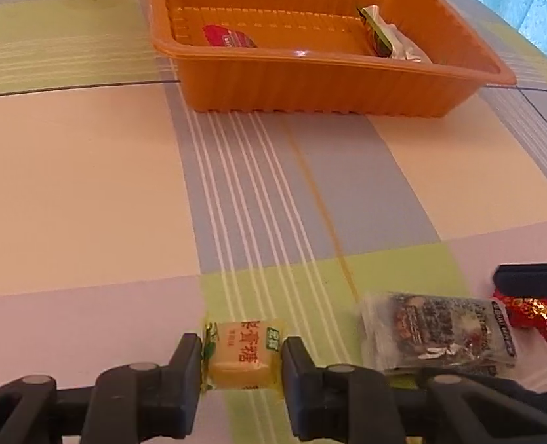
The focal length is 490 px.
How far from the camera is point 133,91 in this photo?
330 mm

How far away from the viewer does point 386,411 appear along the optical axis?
0.083m

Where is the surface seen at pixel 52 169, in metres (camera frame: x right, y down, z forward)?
(-0.128, -0.031, 0.265)

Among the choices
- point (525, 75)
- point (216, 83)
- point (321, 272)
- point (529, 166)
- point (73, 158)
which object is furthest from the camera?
point (525, 75)

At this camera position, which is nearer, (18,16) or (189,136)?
(189,136)

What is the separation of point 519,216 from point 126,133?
27.5cm

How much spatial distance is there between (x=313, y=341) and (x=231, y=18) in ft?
1.042

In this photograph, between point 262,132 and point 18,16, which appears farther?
point 18,16

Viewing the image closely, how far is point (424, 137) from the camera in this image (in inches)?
14.21

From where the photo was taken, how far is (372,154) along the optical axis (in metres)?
0.331

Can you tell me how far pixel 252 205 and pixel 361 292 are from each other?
0.078 m

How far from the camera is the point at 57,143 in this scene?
11.01 inches

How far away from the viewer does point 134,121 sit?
0.307 meters

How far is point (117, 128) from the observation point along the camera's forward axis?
30.0cm

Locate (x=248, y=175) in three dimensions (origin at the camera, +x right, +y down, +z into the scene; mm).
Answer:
(-15, -28, 293)

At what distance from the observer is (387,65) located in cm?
29.7

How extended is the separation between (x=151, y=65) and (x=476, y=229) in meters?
0.263

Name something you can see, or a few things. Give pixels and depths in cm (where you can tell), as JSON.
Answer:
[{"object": "yellow wrapped candy", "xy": [239, 353], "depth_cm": 14.6}, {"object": "green-white packet", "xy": [389, 36], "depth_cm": 41.2}, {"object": "red-and-white snack", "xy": [229, 36]}, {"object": "orange tray", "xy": [323, 90], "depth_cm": 32.3}]
